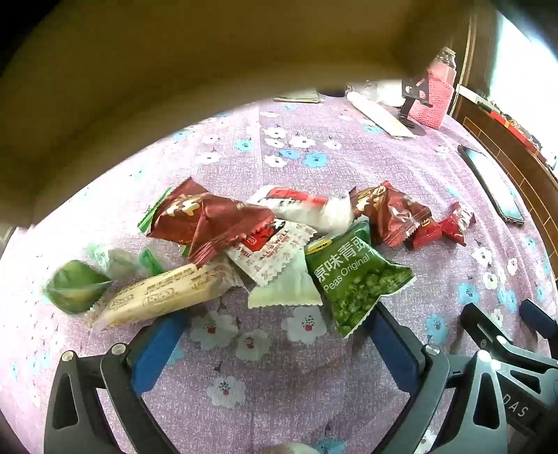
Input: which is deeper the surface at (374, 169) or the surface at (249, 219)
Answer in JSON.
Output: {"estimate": "surface at (374, 169)"}
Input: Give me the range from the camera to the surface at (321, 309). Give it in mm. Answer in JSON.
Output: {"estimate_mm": 113}
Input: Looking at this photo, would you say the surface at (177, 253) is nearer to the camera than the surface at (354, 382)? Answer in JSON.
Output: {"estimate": false}
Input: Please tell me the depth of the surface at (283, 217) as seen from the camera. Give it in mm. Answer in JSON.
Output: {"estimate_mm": 125}
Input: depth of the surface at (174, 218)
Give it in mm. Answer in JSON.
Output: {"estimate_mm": 106}
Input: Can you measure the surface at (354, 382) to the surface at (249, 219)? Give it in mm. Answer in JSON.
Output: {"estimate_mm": 102}
